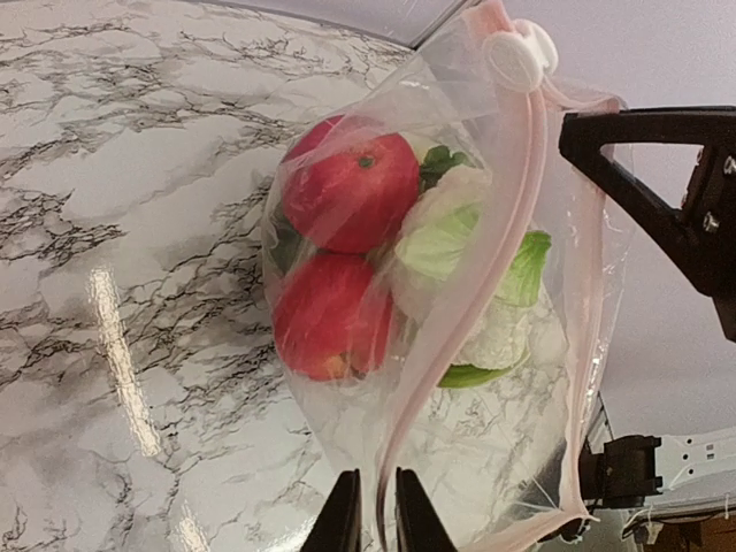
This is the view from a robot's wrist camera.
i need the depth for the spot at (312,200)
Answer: About 0.188 meters.
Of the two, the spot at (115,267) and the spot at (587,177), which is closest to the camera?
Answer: Closer: the spot at (587,177)
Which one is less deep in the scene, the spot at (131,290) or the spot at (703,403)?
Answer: The spot at (131,290) is in front.
